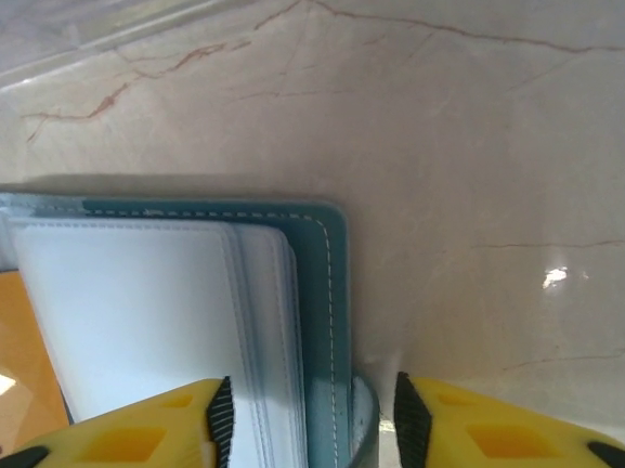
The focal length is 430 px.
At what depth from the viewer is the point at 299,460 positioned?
0.347 ft

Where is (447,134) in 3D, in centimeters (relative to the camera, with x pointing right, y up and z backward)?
(2.4, 1.7, -7.5)

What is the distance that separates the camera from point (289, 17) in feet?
0.243

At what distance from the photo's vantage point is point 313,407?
10.2cm

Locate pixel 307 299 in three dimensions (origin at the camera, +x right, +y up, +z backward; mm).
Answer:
(-1, -14, -91)

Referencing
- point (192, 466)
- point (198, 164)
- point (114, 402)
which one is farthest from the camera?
point (114, 402)

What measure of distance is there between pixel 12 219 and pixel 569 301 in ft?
0.406

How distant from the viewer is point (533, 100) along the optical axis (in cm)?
7.0

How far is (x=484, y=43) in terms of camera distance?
0.226 ft

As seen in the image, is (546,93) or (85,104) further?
(85,104)

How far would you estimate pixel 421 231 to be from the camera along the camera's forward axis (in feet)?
0.273

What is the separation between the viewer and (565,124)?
0.070 meters

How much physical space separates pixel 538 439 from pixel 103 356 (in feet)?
0.321

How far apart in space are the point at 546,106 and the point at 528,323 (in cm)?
4.2

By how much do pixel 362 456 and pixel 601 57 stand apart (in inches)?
3.18

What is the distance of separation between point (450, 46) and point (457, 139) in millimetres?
15

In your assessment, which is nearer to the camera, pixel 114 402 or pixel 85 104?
pixel 85 104

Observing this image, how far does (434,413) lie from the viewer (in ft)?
0.234

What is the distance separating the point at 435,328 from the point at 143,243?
0.066m

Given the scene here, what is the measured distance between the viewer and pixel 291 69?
0.253ft

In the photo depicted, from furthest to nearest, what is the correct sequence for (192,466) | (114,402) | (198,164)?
(114,402) → (198,164) → (192,466)

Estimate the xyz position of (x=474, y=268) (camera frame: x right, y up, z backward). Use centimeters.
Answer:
(3.2, -0.7, -8.3)

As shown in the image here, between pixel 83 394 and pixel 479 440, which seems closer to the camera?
pixel 479 440
